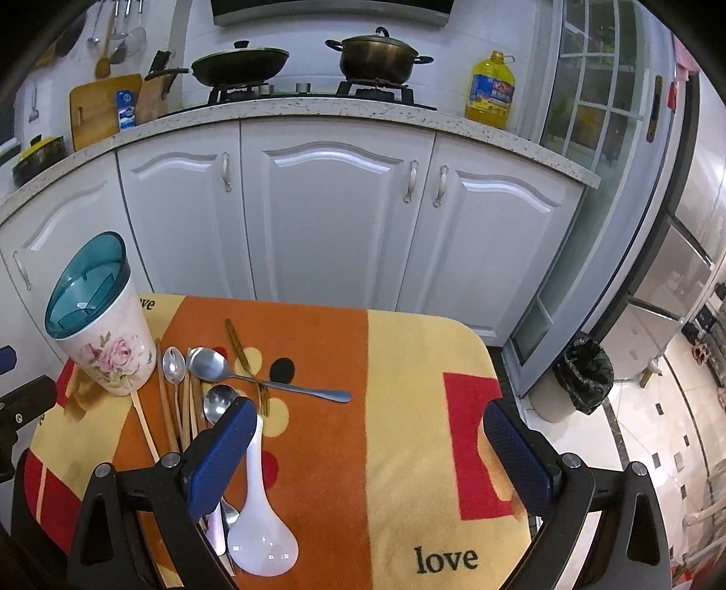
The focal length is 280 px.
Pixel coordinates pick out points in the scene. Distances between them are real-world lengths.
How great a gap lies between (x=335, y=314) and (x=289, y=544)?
0.263m

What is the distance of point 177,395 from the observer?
23.9cm

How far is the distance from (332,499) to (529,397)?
0.952 metres

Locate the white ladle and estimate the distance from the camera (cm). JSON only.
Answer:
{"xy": [261, 531], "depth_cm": 15.9}

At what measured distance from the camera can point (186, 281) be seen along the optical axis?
0.807 metres

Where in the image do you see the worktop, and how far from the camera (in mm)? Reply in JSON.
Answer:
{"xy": [409, 363], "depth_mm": 306}

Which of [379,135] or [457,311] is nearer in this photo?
[379,135]

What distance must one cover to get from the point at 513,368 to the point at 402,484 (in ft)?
2.971

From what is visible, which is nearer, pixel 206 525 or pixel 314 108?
pixel 206 525

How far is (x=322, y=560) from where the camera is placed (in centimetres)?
15.5

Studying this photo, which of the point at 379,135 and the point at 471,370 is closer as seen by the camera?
the point at 471,370

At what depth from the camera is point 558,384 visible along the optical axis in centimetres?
74.9

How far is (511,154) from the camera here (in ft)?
1.640

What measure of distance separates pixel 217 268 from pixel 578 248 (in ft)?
3.594

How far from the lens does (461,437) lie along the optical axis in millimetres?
245

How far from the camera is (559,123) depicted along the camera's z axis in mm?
615

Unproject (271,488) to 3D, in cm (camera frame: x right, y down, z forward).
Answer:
(-7.8, 13.7, 19.4)

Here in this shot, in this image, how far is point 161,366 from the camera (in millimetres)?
254

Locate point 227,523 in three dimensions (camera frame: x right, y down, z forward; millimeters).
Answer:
(-112, 162, 162)
